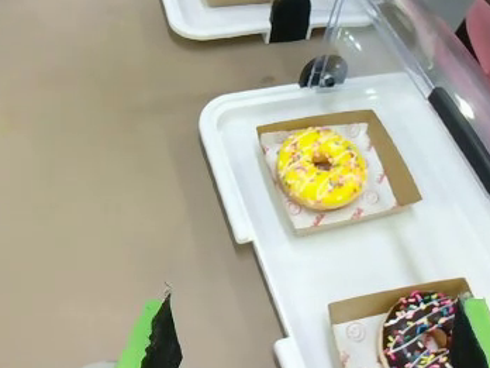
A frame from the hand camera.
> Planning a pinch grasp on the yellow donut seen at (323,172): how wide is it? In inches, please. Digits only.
3.7
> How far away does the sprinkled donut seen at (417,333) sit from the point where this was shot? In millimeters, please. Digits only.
415
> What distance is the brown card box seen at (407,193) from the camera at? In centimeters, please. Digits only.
52.1
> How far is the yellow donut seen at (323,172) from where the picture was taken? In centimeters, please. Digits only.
51.0
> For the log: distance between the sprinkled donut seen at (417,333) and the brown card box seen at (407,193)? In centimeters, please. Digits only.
15.6
